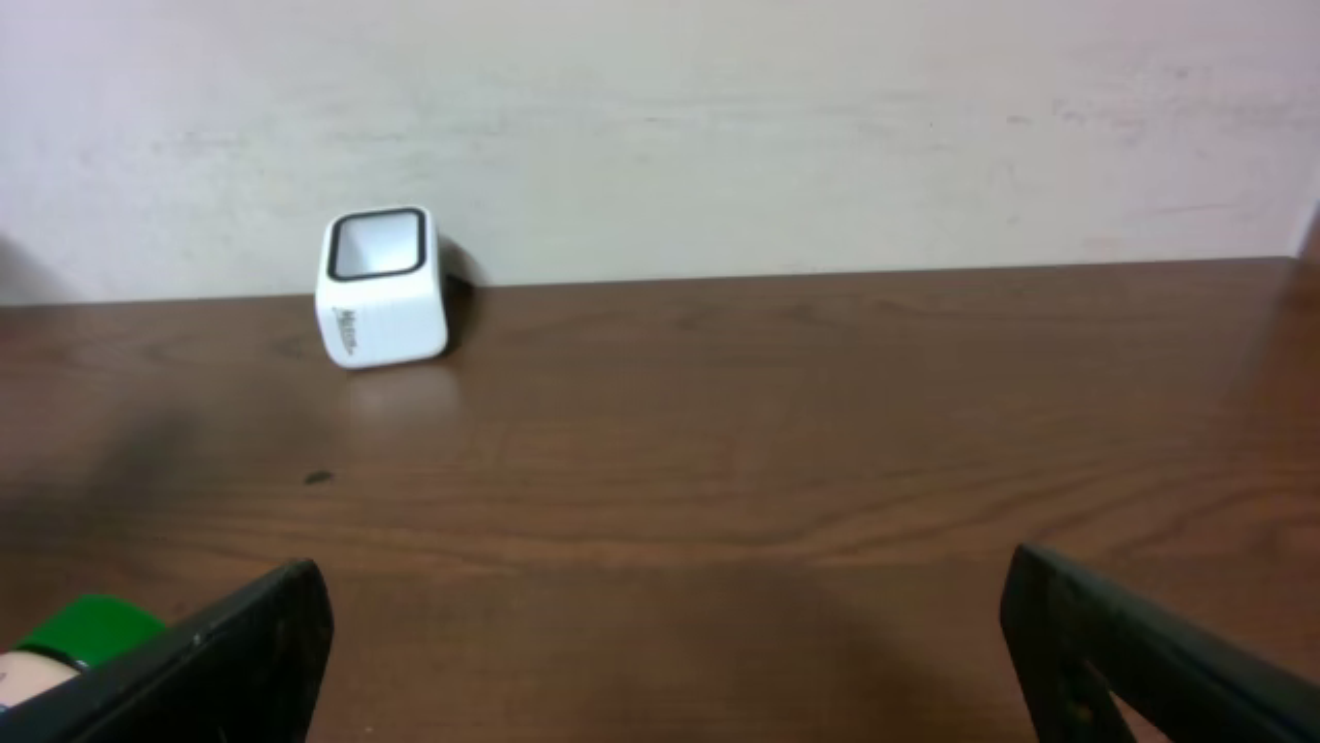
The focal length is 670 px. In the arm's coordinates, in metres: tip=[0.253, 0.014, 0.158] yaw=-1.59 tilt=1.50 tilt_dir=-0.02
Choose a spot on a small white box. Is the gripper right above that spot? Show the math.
Small white box: at (378, 281)
Spot straight below the gripper: below the picture
Gap right in the picture ≈ -0.202 m
Gap up in the picture ≈ 0.374 m
Picture right, in the arm's axes = (cos(yaw), sin(yaw)) = (cos(-1.59), sin(-1.59)) = (-0.019, -1.000)
Picture up, in the arm's axes = (-sin(yaw), cos(yaw)) = (1.000, -0.019)
Move = gap right * picture right + gap up * picture up = -0.202 * (-0.019, -1.000) + 0.374 * (1.000, -0.019) = (0.378, 0.195) m
Target = tip + move = (0.253, 0.014) + (0.378, 0.195) = (0.631, 0.209) m
Distance to move = sqrt(0.378^2 + 0.195^2) = 0.425 m
Lined up (within 0.02 m)? 0.425 >= 0.02, so no
